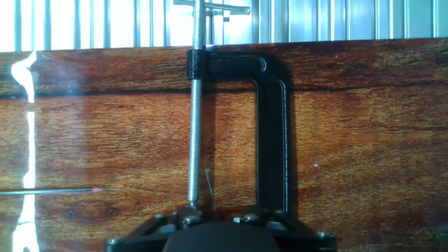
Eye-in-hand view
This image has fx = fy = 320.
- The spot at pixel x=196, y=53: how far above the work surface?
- Around 2.5 centimetres
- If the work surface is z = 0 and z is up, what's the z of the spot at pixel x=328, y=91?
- Around 0.0 centimetres
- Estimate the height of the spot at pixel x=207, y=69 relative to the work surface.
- Around 1.8 centimetres
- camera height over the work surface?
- Around 42.2 centimetres
